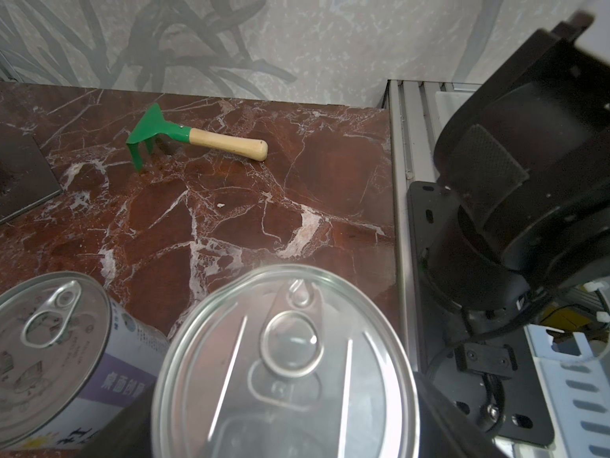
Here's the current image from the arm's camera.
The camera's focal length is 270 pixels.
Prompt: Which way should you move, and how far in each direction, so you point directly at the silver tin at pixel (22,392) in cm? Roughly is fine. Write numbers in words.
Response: Left twelve centimetres; down two centimetres.

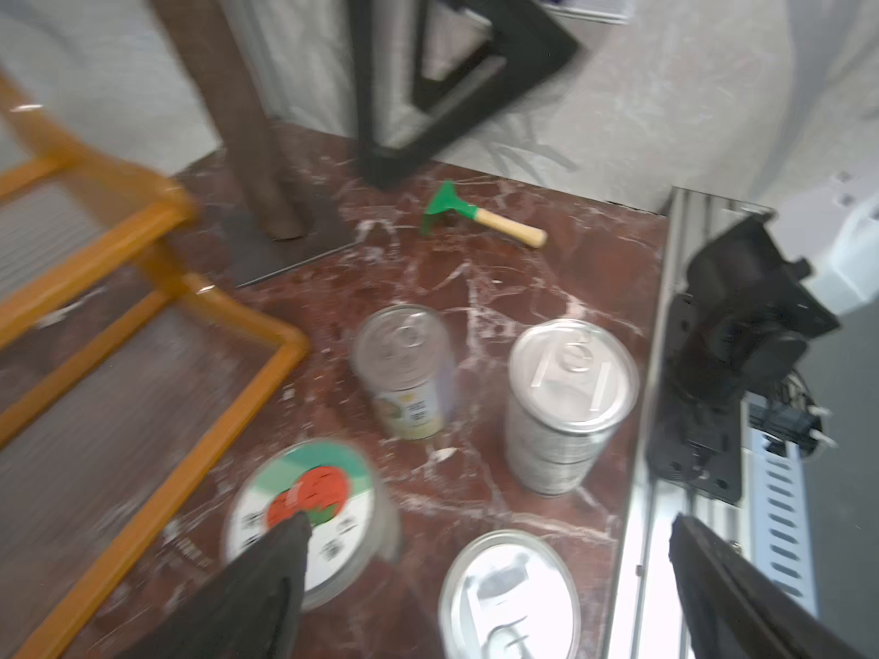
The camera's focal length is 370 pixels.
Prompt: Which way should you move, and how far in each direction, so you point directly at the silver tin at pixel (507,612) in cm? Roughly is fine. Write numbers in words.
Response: Right one centimetre; down fourteen centimetres.

